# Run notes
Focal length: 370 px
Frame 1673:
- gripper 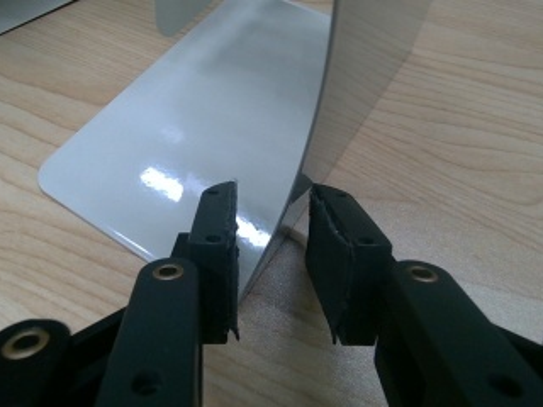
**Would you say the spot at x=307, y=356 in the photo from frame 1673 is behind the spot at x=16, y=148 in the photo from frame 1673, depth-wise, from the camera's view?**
No

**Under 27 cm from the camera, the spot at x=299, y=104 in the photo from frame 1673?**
Yes

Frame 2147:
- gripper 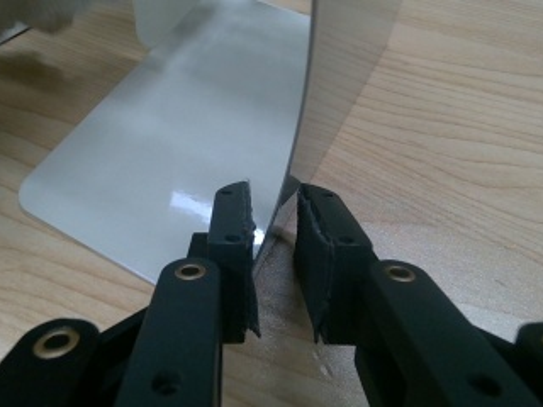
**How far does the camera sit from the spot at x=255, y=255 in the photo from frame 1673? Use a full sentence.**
The spot at x=255, y=255 in the photo from frame 1673 lies at roughly 11.1 cm from the camera.

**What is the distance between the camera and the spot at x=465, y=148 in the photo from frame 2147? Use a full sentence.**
The spot at x=465, y=148 in the photo from frame 2147 sits 13.5 cm from the camera.

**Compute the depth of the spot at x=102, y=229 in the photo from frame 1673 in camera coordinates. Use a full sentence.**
The estimated depth of the spot at x=102, y=229 in the photo from frame 1673 from the camera is 11.3 cm.

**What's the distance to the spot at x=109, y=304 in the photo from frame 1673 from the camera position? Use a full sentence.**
Along the camera's viewing axis, the spot at x=109, y=304 in the photo from frame 1673 is 10.2 cm out.

